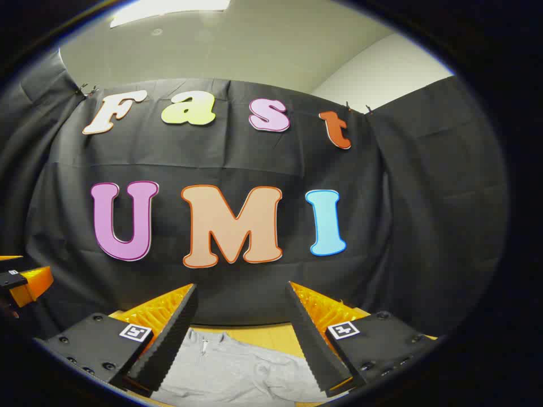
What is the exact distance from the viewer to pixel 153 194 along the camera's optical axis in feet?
1.75

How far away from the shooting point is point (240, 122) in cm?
74.9

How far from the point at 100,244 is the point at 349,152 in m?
1.26

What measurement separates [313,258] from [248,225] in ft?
0.99

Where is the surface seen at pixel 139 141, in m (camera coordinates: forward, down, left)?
(0.536, -0.288, 0.501)

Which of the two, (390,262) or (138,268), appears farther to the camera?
(390,262)

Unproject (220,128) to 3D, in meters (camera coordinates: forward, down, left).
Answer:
(0.699, -0.370, 0.207)

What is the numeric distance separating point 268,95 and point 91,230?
1123 millimetres

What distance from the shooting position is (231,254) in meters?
0.61

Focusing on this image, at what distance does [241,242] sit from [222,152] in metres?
0.40

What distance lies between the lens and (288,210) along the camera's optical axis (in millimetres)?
728

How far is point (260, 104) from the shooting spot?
814mm

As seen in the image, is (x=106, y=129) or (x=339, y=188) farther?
(x=339, y=188)

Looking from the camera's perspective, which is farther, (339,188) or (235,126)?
(339,188)

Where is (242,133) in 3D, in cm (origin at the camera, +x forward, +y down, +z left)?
(73.8, -34.7, 11.4)

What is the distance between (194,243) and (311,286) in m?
0.49

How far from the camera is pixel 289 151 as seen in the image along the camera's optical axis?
2.618 feet

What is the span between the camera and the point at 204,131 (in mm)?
671

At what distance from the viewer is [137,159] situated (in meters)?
0.53

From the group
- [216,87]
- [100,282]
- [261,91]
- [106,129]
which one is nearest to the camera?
[100,282]

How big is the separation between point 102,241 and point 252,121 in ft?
2.77

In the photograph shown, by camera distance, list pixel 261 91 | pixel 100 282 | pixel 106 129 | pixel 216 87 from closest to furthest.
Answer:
pixel 100 282 < pixel 106 129 < pixel 216 87 < pixel 261 91

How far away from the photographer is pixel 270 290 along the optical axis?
2.019 ft
